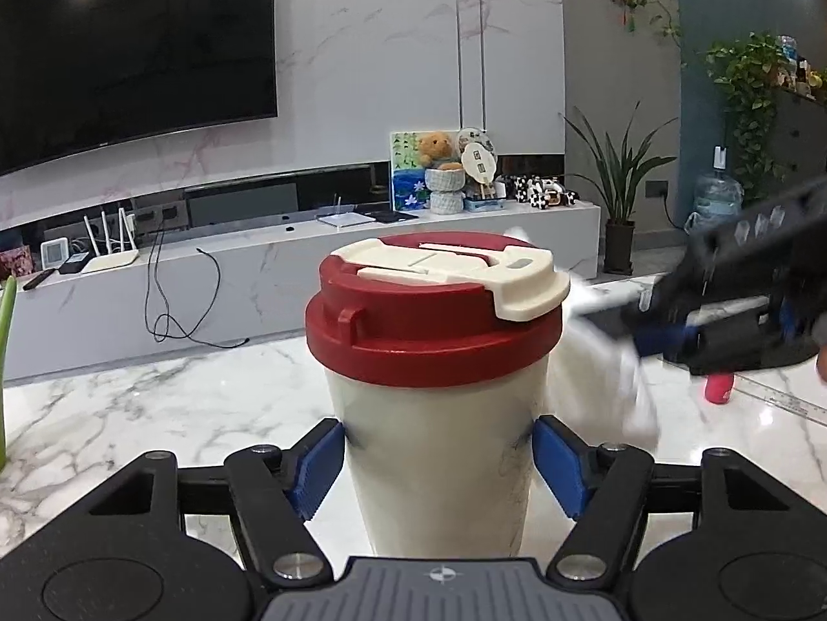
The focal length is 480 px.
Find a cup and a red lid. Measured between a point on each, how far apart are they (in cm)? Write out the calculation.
Cup: pixel (433, 335), depth ≈ 11.0 cm
Red lid: pixel (376, 332), depth ≈ 11.2 cm
Offset in the image plane ≈ 1.3 cm
Depth offset = 11.2 - 11.0 = 0.2 cm
Distance = √(offset in the image plane² + depth offset²) = √(1.3² + 0.2²) = 1.3 cm
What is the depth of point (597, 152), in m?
1.951
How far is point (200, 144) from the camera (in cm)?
140.1
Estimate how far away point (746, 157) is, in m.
2.167
